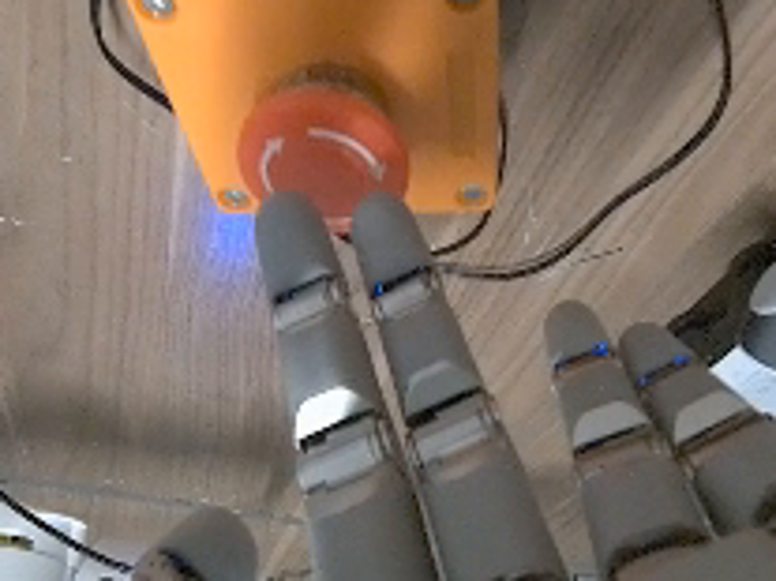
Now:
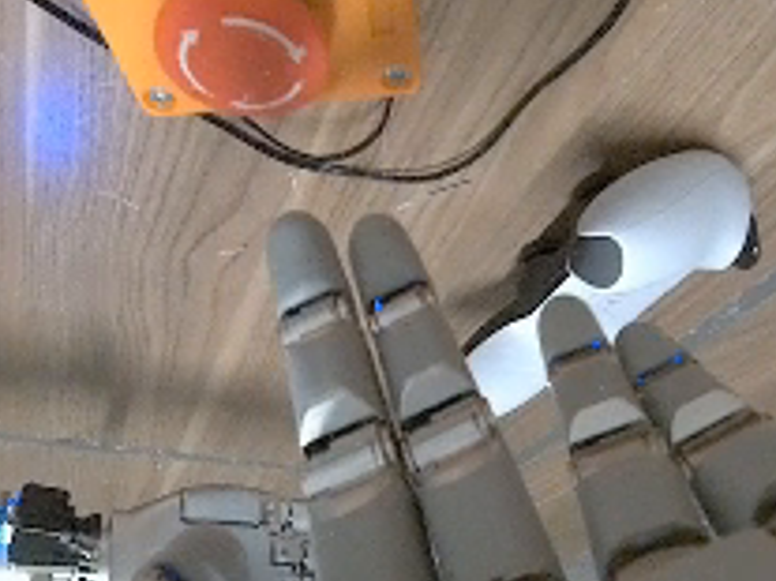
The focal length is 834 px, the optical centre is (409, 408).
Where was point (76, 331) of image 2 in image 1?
[205, 395]
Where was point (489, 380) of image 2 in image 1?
hidden
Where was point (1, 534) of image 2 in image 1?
out of view
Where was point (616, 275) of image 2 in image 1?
out of view
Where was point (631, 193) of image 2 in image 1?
out of view
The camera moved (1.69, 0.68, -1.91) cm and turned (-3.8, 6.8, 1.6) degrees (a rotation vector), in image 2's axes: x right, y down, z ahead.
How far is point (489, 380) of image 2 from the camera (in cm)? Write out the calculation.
Same point in image 1: hidden, so can't triangulate
Depth by eye ≈ 40.3 cm
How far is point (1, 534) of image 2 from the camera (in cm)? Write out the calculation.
Same point in image 1: out of view, so can't triangulate
Depth by eye ≈ 40.1 cm
